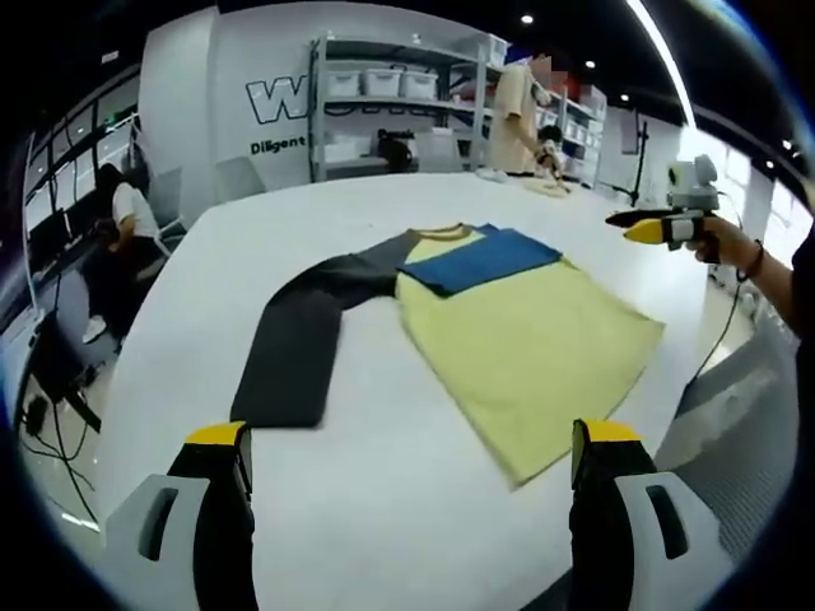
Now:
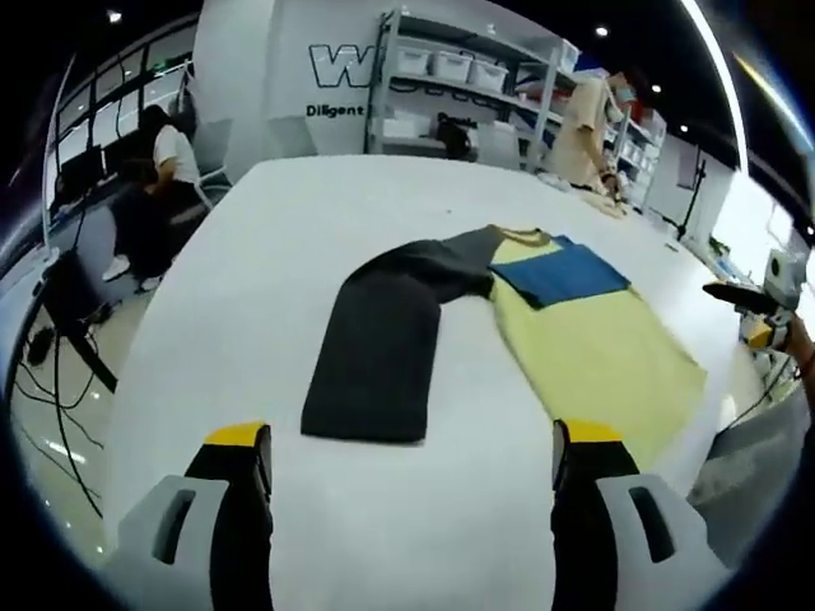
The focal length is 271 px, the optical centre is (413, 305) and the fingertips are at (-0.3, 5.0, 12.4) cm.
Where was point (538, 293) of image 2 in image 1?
[446, 282]
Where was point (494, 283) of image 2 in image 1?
[397, 281]
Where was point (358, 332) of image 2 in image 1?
[275, 345]
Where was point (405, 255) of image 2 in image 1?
[320, 271]
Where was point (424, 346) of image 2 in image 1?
[326, 351]
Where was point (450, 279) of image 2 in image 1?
[357, 287]
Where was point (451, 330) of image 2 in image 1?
[354, 333]
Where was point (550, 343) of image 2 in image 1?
[459, 327]
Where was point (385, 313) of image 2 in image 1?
[297, 326]
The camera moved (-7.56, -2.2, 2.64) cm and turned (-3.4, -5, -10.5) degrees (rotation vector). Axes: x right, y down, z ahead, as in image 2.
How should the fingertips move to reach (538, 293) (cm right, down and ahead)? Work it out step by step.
In image 1: (446, 282)
Lens distortion: too large to triangulate
Depth by eye ~ 31.6 cm
Right of the camera ~ 15.7 cm
Down from the camera ~ -1.5 cm
Offset = (right, down, depth) - fingertips = (15.7, -1.5, 31.6) - (-0.3, 5.0, 12.4) = (16.0, -6.5, 19.2) cm
Is that point where the fingertips would close? no
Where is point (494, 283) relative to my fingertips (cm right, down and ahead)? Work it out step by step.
In image 1: (397, 281)
Lens distortion: small
Without the rotation = (397, 281) rotated by (3.4, 5, 10.5) degrees = (427, 264)
Disparity in x = 427 - 494 = -67 px
Pixels from centre = 427 - 413 = 14 px
Depth = (focal length * move right - pixels from centre * move ahead) / disparity = (271 * (-7.56) - 14 * 2.64) / (-67) = (-2048.76 - 36.96) / (-67) = -2085.72 / (-67) = 31.1 cm
Right of the camera ~ 9.7 cm
Down from the camera ~ -2.6 cm
Offset = (right, down, depth) - fingertips = (9.7, -2.6, 31.1) - (-0.3, 5.0, 12.4) = (10.0, -7.6, 18.7) cm
Is that point where the fingertips would close? no
